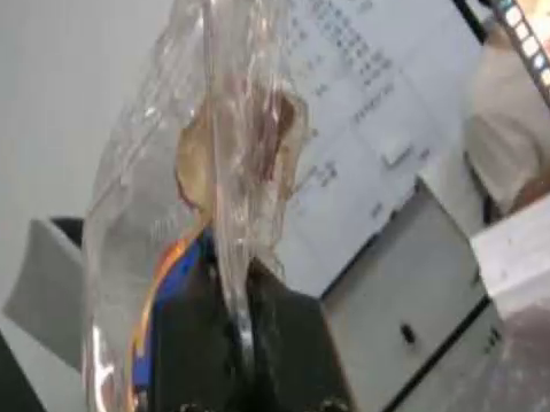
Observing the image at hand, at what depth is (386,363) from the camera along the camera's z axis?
3407mm

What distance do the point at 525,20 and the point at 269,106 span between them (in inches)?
44.49

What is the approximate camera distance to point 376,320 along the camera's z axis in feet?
11.206

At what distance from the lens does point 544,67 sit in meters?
1.137

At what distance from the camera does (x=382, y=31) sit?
3.369m

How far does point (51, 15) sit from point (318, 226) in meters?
1.710

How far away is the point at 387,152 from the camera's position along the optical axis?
332.7 cm

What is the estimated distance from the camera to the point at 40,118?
290.2 cm

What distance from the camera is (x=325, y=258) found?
320.5 cm

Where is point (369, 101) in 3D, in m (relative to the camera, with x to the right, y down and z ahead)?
(0.507, -0.428, 3.330)

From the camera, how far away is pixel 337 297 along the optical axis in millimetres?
3364

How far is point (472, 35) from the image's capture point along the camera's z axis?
3.441 meters

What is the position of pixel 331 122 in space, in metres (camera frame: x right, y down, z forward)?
(0.297, -0.343, 3.287)

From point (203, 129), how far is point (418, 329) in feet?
11.419

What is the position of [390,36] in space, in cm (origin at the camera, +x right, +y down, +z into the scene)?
(62.6, -70.2, 337.5)
